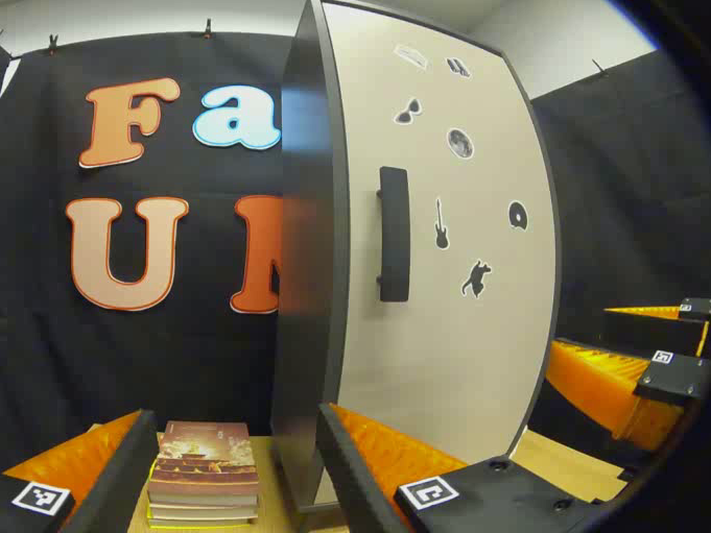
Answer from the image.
Question: Along the viewing direction, how far away is pixel x=275, y=164?
Answer: About 78.3 centimeters.

Question: Let me know whether pixel x=153, y=192 is farther from the camera than 30 centimeters. Write 1 for yes and 0 for no.
Answer: 1

Question: depth of pixel x=103, y=143
Answer: Approximately 61.5 centimeters.

Question: Could you figure out which of pixel x=516, y=282 and pixel x=407, y=414 is farther away?
Answer: It would be pixel x=516, y=282.

Question: Where along the depth axis is pixel x=243, y=61, counting from the camera?
Answer: 77.9 centimeters, roughly.

Question: i need the depth for pixel x=81, y=223
Answer: About 59.0 centimeters from the camera.

Question: How far would I have to move to get from pixel x=103, y=143 to pixel x=275, y=164 in a straight line?
Answer: Looks like 45.9 centimeters.

